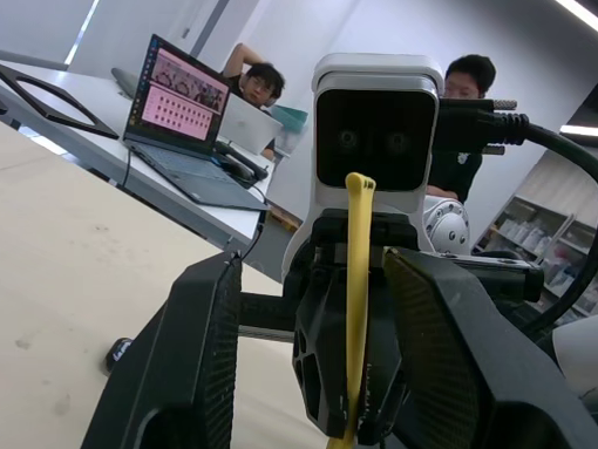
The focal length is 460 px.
The spot at (576, 154) lies at roughly 0.178 meters from the camera.
The spot at (385, 224) lies at roughly 0.172 meters from the camera.
The spot at (597, 335) lies at roughly 0.305 meters from the camera.
